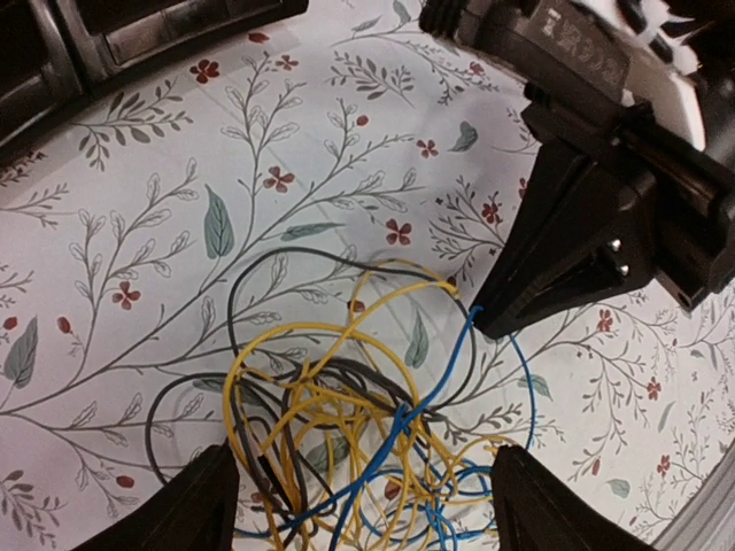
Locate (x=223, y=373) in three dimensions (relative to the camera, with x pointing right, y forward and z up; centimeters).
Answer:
(-5.8, 15.1, -4.3)

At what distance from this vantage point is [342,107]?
197mm

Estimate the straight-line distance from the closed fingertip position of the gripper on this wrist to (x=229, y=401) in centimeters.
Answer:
7.2

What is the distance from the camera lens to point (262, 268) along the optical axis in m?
0.166

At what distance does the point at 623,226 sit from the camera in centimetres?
10.8

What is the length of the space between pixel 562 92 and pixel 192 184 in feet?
0.503

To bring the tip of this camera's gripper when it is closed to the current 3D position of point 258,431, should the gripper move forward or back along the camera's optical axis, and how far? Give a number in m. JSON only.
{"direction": "forward", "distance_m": 0.055}

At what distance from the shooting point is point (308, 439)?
0.153 m

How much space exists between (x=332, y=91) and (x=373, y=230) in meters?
0.083

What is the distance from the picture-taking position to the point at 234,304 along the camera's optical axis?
0.159 meters

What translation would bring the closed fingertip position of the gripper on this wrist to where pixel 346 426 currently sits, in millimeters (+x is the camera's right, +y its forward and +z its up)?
(-8, 64, -15)

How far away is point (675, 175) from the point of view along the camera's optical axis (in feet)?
0.308

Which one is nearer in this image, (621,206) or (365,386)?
(621,206)

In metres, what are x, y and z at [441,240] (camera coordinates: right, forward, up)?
(0.039, 0.193, 0.015)

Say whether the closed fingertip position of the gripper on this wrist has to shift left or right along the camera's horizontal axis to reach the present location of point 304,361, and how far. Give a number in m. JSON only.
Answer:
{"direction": "left", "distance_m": 0.025}

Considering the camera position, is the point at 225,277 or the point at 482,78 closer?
the point at 225,277

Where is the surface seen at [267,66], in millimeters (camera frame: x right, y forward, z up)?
(-53, 192, 113)

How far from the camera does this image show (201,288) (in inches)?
6.16

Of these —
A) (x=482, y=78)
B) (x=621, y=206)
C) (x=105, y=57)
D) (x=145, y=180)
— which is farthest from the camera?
(x=482, y=78)

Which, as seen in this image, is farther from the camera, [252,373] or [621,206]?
[252,373]

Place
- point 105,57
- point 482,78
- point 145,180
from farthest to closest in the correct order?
point 482,78 → point 145,180 → point 105,57

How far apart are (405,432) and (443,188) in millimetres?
123

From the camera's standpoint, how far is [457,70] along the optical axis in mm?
229

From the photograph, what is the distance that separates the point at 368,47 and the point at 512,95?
104 mm

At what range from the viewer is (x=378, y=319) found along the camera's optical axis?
0.174 metres

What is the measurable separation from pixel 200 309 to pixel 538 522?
0.143 meters

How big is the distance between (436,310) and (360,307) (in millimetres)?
38
